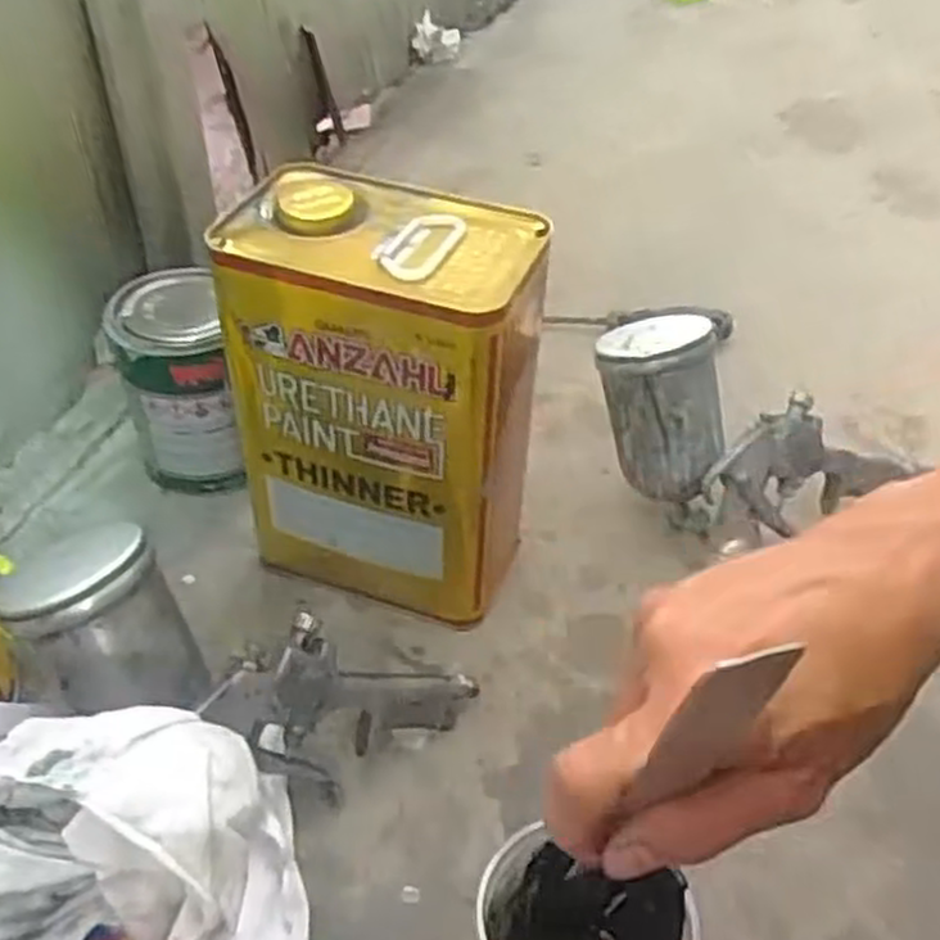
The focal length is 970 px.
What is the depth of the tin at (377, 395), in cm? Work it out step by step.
Endpoints: (377, 178), (380, 601)
True span ≈ 26.1 cm
Apparent span = √((380 − 377)² + (601 − 178)²) = 423 px
Depth = focal length × true span / apparent span = 970 × 26.1 / 423 = 59.9 cm
